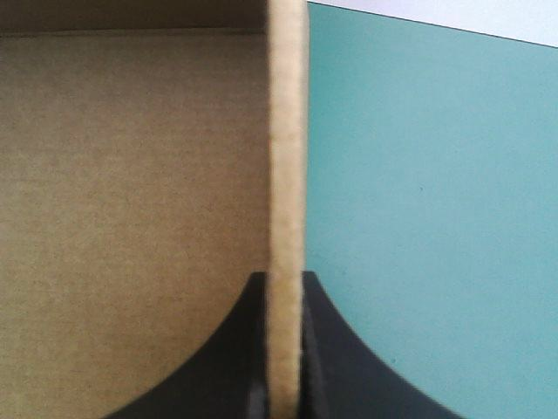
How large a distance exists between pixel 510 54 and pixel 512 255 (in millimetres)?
235

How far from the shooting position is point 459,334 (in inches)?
15.52

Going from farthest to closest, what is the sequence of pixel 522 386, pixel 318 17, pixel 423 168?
pixel 318 17, pixel 423 168, pixel 522 386

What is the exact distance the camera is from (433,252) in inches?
16.70

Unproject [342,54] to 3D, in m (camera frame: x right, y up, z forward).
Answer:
(0.078, 0.164, 0.527)

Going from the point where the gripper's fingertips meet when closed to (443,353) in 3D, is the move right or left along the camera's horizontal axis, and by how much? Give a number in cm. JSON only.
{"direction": "right", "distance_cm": 14.7}

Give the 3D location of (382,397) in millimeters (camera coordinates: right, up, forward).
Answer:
(16, -31, 65)

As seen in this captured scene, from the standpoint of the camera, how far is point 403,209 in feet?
1.459

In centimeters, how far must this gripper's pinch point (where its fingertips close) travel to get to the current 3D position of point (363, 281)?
31.7

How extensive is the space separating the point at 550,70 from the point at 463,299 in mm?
279

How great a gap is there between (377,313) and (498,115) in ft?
0.824

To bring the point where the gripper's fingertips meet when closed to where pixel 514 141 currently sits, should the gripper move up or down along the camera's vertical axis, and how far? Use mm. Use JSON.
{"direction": "up", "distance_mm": 82}

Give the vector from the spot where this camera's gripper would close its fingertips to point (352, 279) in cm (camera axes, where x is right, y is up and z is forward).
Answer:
(7.2, -5.7, 30.3)

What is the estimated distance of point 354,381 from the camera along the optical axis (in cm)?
7.0

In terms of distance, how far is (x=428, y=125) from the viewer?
476mm

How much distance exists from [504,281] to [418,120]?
186 mm

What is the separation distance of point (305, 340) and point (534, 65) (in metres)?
0.519

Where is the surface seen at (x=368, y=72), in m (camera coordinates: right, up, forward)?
(0.107, 0.139, 0.513)

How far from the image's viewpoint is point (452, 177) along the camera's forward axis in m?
0.450

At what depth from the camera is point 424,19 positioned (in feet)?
1.742

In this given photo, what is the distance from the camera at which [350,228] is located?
0.444 meters

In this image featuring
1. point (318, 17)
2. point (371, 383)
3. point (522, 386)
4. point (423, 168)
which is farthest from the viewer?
point (318, 17)

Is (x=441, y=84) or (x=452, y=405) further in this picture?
(x=441, y=84)

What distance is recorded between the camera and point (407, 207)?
444mm

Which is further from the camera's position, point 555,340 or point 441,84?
point 441,84

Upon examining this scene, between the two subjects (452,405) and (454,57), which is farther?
(454,57)

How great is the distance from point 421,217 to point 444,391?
0.159 meters
